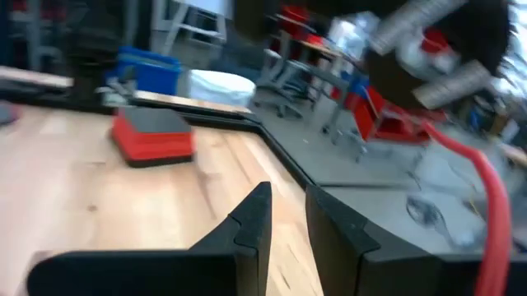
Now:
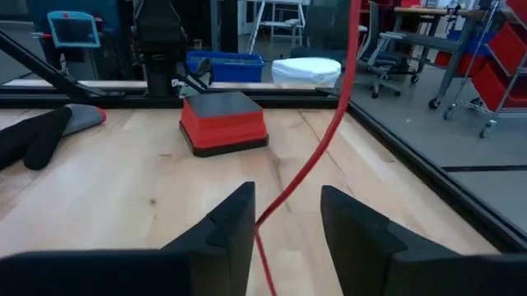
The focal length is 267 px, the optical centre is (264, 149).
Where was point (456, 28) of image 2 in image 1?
[346, 70]
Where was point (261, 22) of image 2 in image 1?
[180, 24]
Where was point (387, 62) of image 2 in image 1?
[292, 87]
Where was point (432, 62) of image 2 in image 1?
[328, 94]
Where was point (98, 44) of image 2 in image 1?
out of view
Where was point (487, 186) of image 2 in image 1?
[356, 201]
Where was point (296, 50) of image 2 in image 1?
[215, 63]
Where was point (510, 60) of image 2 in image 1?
[377, 104]
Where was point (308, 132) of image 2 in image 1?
[227, 152]
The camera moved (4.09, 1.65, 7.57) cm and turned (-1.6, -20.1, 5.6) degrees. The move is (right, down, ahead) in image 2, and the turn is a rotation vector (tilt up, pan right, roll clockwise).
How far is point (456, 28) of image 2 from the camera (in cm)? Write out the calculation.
Same point in image 1: (346, 70)
Lens distortion: small
With the camera's turn undone = (346, 70) rotated by (1.6, 20.1, -5.6) degrees = (457, 31)
Shift in y = 31 - 28 = 3 px, too small to triangulate
Estimated depth ≈ 292.1 cm
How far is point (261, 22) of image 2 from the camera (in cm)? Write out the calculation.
Same point in image 1: (180, 24)
Lens distortion: small
With the camera's turn undone = (180, 24) rotated by (1.6, 20.1, -5.6) degrees = (264, 26)
Shift in y = 26 - 22 = 4 px, too small to triangulate
Estimated depth ≈ 433.3 cm
